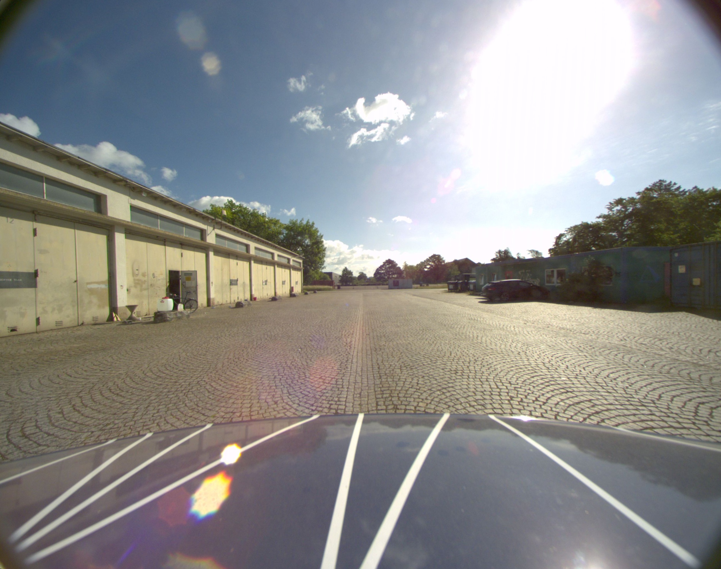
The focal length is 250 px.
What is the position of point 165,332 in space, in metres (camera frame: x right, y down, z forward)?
(-6.53, 1.50, 8.40)

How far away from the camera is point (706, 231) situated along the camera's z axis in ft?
158

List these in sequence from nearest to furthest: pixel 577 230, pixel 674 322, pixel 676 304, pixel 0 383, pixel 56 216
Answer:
1. pixel 0 383
2. pixel 56 216
3. pixel 674 322
4. pixel 676 304
5. pixel 577 230

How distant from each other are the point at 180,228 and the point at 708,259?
77.1 feet

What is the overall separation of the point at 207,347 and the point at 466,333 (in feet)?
24.8

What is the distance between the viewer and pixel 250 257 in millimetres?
21357

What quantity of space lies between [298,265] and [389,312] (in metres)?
26.1

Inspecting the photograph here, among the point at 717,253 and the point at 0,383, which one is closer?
the point at 0,383

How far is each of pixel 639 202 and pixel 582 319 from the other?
38.6 metres

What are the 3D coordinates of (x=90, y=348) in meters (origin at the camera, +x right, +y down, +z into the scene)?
(-6.74, 1.53, 6.30)

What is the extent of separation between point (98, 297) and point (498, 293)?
2034cm

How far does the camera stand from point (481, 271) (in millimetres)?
27938

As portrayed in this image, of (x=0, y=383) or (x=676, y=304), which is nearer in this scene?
(x=0, y=383)

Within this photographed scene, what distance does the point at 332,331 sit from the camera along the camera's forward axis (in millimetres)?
8772

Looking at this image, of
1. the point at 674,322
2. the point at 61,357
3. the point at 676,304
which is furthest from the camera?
the point at 676,304

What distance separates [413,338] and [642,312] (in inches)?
465

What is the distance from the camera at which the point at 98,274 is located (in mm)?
9273

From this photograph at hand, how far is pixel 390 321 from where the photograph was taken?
11226 mm

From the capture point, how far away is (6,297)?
691 centimetres

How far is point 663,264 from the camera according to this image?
43.8ft

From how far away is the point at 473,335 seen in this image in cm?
800

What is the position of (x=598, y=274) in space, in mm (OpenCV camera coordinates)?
(13546, -736, 14516)

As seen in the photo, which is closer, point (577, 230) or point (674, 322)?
point (674, 322)
